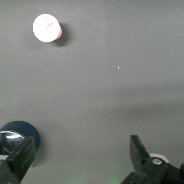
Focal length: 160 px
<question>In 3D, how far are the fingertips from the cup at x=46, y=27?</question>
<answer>Roughly 412mm</answer>
